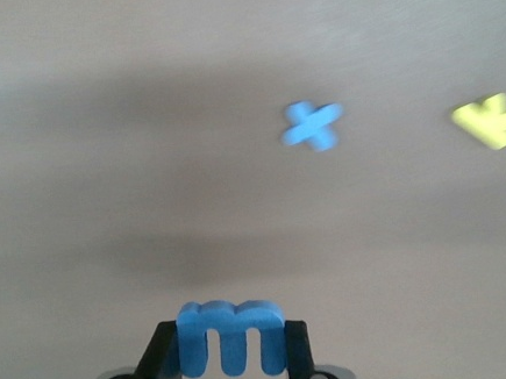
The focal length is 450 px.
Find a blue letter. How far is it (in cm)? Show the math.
Location: (230, 338)
Opposite edges: (230, 302), (232, 375)
Size in the image = √((232 - 230)² + (375 - 302)²) = 73 px
Real size ≈ 2.5 cm
Depth = focal length × real size / size in the image = 450 × 2.5 / 73 = 15.4 cm
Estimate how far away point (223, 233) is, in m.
0.26
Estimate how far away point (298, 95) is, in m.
0.24
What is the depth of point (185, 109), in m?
0.24
